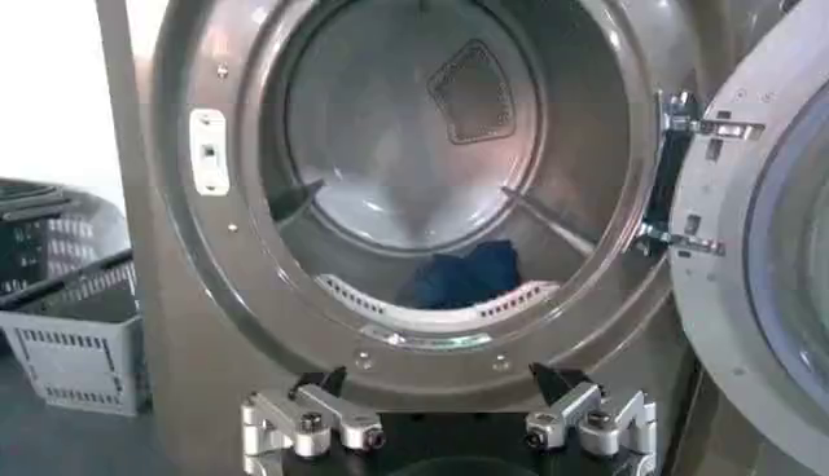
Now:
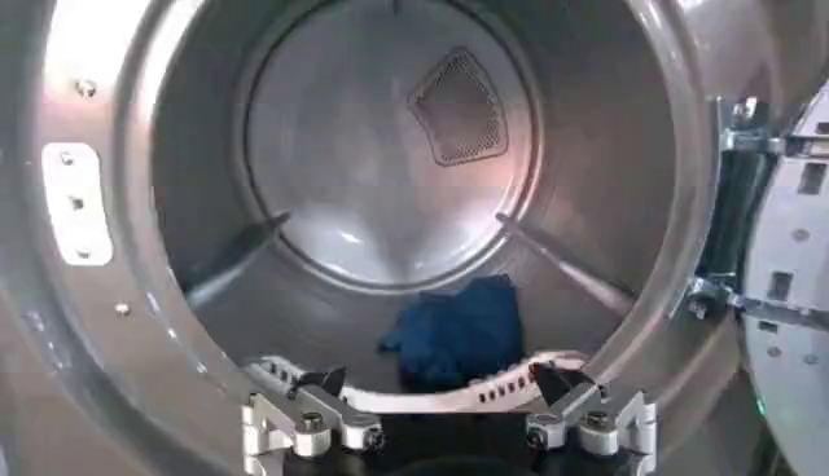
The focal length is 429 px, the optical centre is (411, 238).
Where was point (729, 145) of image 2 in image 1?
[667, 126]
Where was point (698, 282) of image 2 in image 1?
[643, 227]
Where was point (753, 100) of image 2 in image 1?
[685, 94]
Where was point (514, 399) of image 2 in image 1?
[508, 313]
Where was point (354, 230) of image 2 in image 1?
[377, 200]
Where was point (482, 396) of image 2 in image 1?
[483, 312]
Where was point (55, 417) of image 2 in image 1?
[186, 301]
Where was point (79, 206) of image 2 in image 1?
[210, 154]
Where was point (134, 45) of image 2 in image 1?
[256, 44]
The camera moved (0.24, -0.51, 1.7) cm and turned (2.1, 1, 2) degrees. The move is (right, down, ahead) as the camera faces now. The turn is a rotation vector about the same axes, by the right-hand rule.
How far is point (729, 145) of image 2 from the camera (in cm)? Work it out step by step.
In image 1: (667, 126)
Lens distortion: small
Without the rotation = (667, 126) rotated by (-2.1, -1, -2) degrees = (651, 135)
Disparity in x = 651 - 729 = -78 px
Pixels from centre = 651 - 411 = 240 px
Depth = (focal length · move right - pixels from centre · move ahead) / disparity = (429 · 0.24 - 240 · 1.7) / (-78) = (102.96 - 408) / (-78) = -305.04 / (-78) = 3.9 cm
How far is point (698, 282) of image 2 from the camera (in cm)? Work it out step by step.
In image 1: (643, 227)
Lens distortion: small
Without the rotation = (643, 227) rotated by (-2.1, -1, -2) degrees = (633, 235)
Disparity in x = 633 - 698 = -65 px
Pixels from centre = 633 - 411 = 222 px
Depth = (focal length · move right - pixels from centre · move ahead) / disparity = (429 · 0.24 - 222 · 1.7) / (-65) = (102.96 - 377.4) / (-65) = -274.44 / (-65) = 4.2 cm
